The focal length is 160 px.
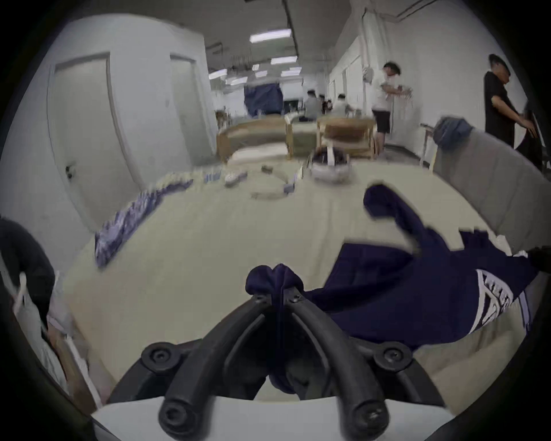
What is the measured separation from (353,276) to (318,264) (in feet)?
0.26

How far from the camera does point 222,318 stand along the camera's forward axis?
0.818ft

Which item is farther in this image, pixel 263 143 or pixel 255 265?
pixel 263 143

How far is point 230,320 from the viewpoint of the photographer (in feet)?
0.23

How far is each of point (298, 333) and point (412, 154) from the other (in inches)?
151.00

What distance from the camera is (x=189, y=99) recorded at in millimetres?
2170

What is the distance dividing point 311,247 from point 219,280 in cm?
21.5

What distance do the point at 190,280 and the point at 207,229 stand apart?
0.573 feet

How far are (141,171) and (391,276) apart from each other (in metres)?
2.44

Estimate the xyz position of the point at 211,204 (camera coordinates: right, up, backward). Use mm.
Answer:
(-236, 61, -574)

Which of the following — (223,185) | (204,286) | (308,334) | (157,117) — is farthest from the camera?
(157,117)

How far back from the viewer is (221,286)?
0.30 m

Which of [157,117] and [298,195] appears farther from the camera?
[157,117]

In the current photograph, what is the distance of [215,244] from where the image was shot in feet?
1.32

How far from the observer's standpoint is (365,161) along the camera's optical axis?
0.81 m

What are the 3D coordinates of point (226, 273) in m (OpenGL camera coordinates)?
(-0.105, -0.112, -0.330)

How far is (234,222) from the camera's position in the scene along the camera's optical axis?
46.8 cm

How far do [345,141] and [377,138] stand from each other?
44.04 inches

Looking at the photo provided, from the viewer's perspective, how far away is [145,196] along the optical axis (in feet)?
2.13

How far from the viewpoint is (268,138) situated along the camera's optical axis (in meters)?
1.77

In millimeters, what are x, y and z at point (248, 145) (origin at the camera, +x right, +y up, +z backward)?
(-336, 928, -1866)

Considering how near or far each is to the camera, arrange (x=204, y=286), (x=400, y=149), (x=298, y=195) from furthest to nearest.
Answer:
(x=400, y=149) > (x=298, y=195) > (x=204, y=286)
